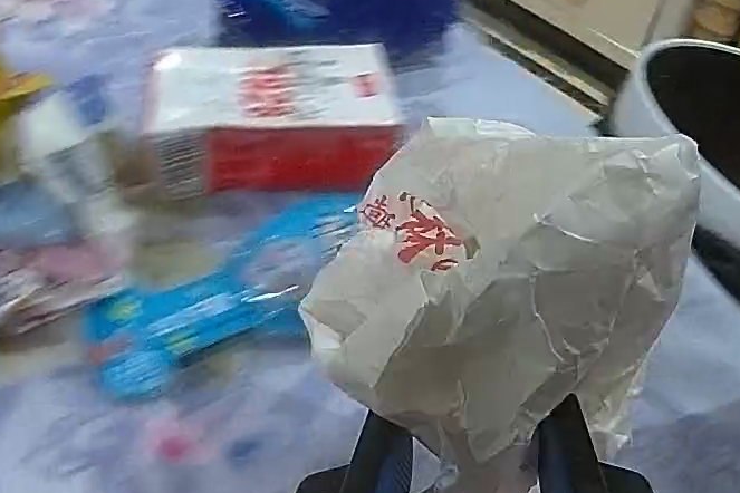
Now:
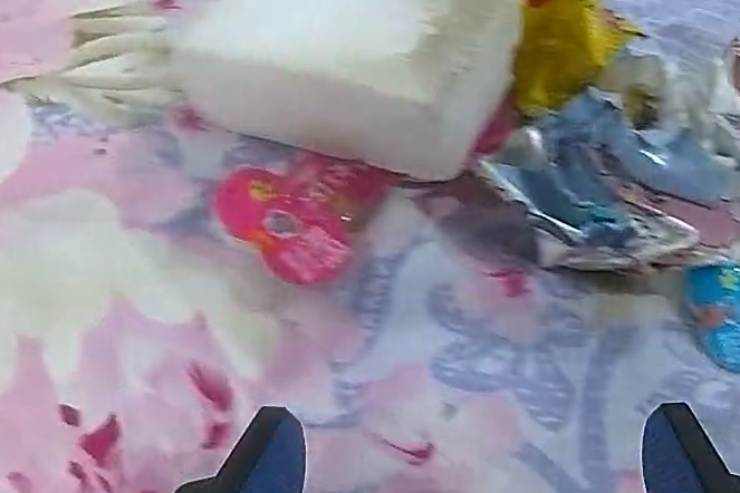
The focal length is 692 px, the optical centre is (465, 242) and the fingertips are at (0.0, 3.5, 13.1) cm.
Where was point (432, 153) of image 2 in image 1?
out of view
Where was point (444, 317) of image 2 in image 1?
out of view
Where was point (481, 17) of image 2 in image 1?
out of view
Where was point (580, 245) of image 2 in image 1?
out of view
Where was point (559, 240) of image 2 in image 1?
out of view
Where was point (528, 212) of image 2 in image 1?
out of view
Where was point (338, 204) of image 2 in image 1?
out of view
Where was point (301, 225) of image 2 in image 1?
out of view
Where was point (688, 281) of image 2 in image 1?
[91, 320]
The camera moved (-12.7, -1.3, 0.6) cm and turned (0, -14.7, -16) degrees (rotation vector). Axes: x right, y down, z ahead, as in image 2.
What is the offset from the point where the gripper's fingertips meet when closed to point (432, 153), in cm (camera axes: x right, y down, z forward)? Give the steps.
In image 1: out of view, so can't triangulate
Estimated depth ≈ 15.6 cm
Right of the camera = (x − centre x) × depth ÷ focal length = (432 − 465) × 15.6 ÷ 692 = -0.7 cm
Down from the camera = (y − centre y) × depth ÷ focal length = (153 − 242) × 15.6 ÷ 692 = -2.0 cm
Offset = (right, down, depth) − fingertips = (-0.7, -2.0, 15.6) − (0.0, 3.5, 13.1) = (-0.7, -5.5, 2.5) cm
If I closed now, would that point be between the fingertips? no
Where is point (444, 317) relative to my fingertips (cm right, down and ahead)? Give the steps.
In image 1: out of view, so can't triangulate
Estimated depth ≈ 16.5 cm
Right of the camera = (x − centre x) × depth ÷ focal length = (444 − 465) × 16.5 ÷ 692 = -0.5 cm
Down from the camera = (y − centre y) × depth ÷ focal length = (317 − 242) × 16.5 ÷ 692 = 1.8 cm
Offset = (right, down, depth) − fingertips = (-0.5, 1.8, 16.5) − (0.0, 3.5, 13.1) = (-0.5, -1.7, 3.4) cm
If I closed now, would that point be between the fingertips? no
